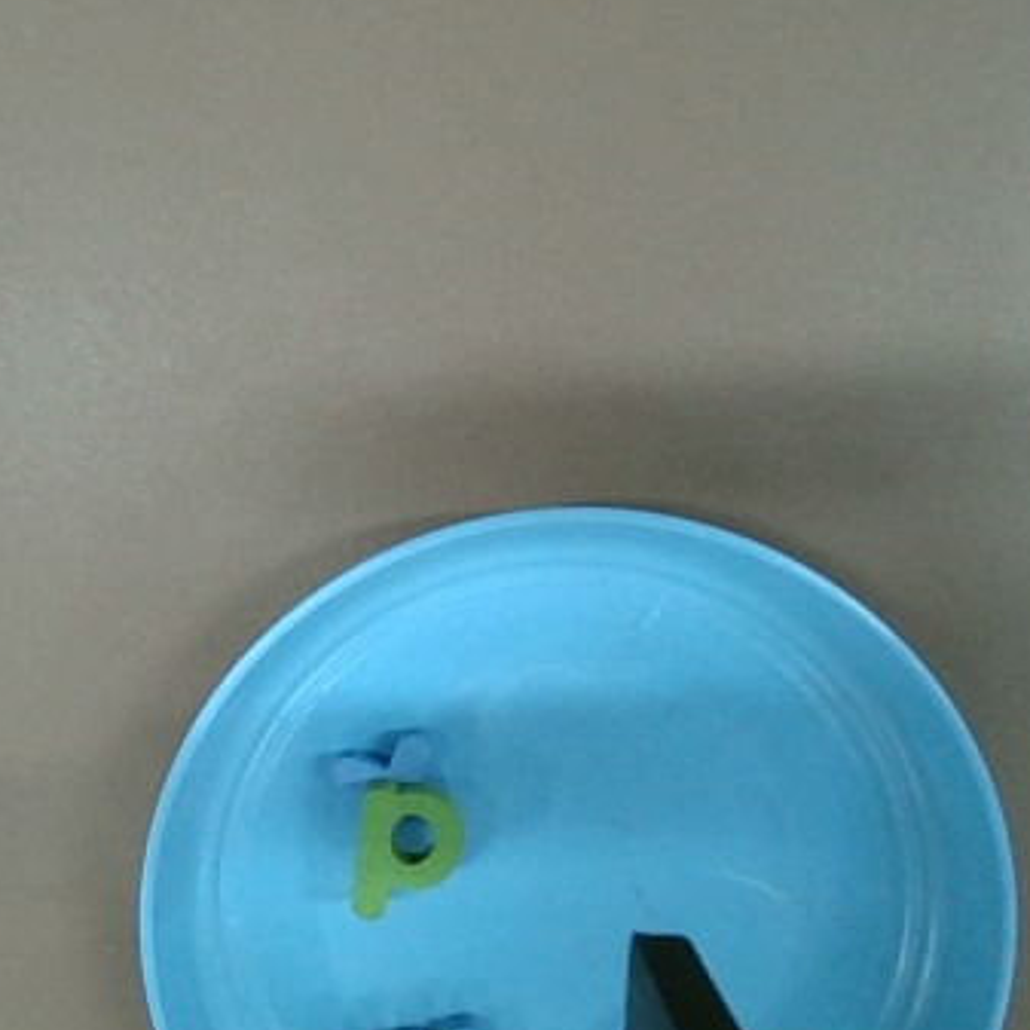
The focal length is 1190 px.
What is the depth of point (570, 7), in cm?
27.2
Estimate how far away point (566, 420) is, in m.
0.284
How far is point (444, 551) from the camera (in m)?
0.267
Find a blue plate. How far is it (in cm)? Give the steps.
Position in the image: (670, 735)
Endpoints: (154, 1011), (975, 749)
Size in pixels = sqrt((975 - 154)^2 + (1011 - 749)^2) = 862 px
Physical size: about 19.7 cm
Depth = focal length * physical size / size in pixels = 1190 * 19.7 / 862 = 27.2 cm
